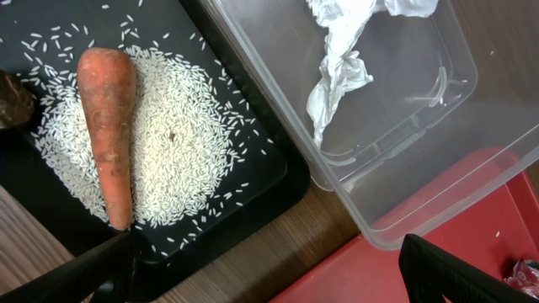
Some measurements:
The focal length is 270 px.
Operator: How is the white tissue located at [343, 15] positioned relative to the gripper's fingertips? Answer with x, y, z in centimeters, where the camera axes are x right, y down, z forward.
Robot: (5.6, -13.6, 10.8)
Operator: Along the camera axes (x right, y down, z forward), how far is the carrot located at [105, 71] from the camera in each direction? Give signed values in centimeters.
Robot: (-11.2, -5.5, 18.4)
